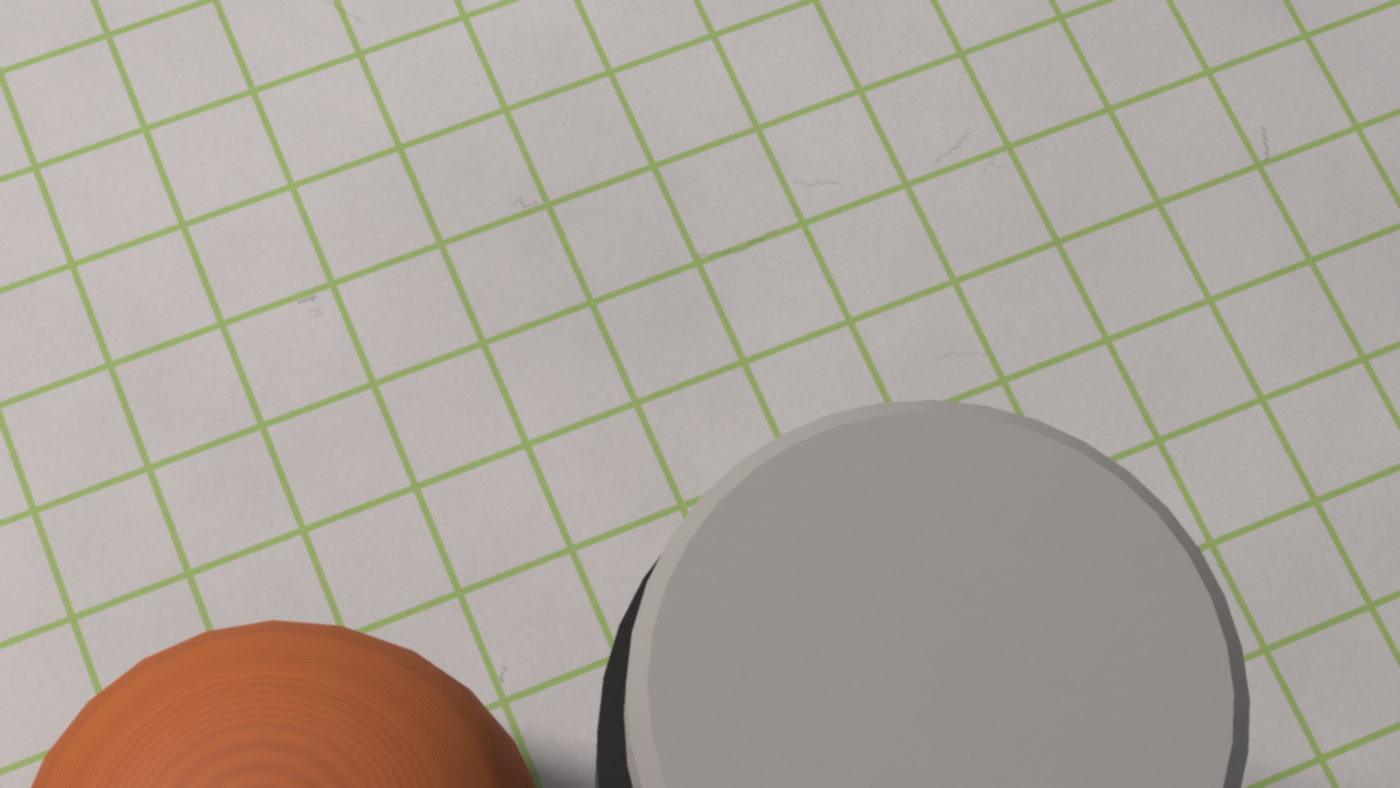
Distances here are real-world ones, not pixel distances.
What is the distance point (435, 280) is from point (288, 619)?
0.056m

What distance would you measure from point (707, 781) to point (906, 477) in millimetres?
36

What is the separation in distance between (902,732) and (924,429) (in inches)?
1.21

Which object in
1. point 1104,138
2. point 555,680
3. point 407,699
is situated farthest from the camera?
point 1104,138

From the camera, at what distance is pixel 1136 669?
0.874 ft

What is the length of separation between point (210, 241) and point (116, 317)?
18mm

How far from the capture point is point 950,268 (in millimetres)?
418

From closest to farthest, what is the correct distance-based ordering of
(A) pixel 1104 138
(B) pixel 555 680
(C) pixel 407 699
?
(C) pixel 407 699
(B) pixel 555 680
(A) pixel 1104 138

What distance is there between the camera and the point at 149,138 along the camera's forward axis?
0.420 m

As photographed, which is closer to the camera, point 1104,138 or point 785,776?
point 785,776

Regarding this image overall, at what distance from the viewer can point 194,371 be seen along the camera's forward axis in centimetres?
40.7

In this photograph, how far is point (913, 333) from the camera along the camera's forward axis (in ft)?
1.359

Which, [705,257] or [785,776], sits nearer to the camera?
[785,776]

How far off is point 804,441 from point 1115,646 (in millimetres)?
36

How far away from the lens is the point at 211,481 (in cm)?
40.1

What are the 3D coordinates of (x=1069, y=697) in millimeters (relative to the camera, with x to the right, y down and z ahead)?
(35, 29, 265)

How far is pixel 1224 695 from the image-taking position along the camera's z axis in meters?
0.266

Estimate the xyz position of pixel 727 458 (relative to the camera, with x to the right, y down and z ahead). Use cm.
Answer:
(0.4, 0.9, 40.6)

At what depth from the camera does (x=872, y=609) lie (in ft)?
0.877

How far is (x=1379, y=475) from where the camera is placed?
40.9 cm

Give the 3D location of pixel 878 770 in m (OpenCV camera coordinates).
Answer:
(0.017, 0.036, 0.262)

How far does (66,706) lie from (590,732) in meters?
0.073

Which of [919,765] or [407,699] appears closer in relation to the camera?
[919,765]
